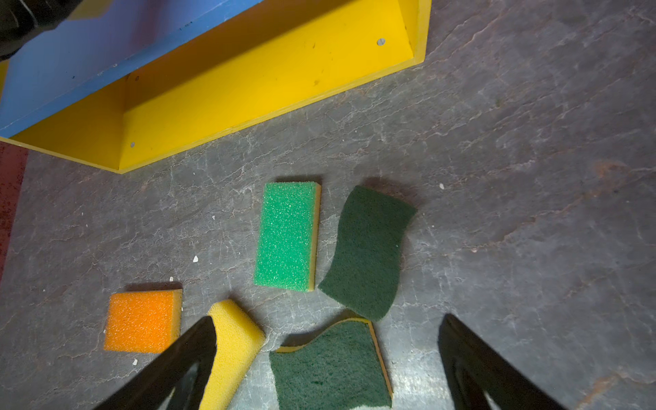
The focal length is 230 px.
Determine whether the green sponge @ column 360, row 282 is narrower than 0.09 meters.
Yes.
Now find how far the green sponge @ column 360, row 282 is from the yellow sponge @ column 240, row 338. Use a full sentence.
A string stretched from the yellow sponge @ column 240, row 338 to the green sponge @ column 360, row 282 would measure 0.145 meters.
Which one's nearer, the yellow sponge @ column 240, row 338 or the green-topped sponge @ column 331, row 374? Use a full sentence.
Depth-wise, of the yellow sponge @ column 240, row 338 and the green-topped sponge @ column 331, row 374, the nearer is the green-topped sponge.
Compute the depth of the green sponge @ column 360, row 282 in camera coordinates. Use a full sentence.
The green sponge @ column 360, row 282 has a depth from the camera of 0.222 meters.
